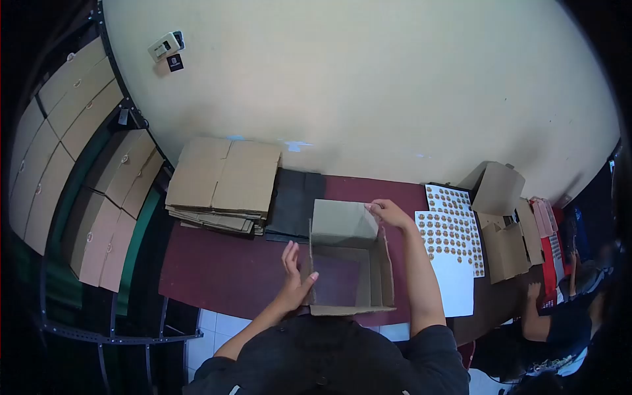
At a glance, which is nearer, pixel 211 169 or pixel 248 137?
pixel 211 169

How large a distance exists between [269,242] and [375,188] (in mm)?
528

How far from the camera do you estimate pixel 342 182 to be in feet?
3.008

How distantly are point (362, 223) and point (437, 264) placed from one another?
442 mm

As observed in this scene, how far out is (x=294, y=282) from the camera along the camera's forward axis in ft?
1.368

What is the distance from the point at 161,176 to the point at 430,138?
1.421 m

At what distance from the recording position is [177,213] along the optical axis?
66.9 cm

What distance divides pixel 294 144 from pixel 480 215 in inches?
41.23

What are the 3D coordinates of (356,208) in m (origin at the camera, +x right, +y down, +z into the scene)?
(0.103, 0.023, 0.563)

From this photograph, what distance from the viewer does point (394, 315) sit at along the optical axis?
0.617 meters

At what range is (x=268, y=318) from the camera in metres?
0.369

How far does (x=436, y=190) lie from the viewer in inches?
35.61

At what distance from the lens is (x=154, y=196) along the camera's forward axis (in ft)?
3.060

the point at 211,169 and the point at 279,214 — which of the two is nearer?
the point at 211,169

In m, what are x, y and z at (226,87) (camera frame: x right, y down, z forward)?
(-0.401, -0.488, 0.706)

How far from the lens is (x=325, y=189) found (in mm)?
891

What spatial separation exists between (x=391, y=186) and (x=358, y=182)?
0.546ft

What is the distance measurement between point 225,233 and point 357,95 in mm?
732

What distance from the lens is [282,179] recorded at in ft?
2.781

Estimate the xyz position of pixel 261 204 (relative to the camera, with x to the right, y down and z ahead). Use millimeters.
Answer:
(-177, 12, 603)
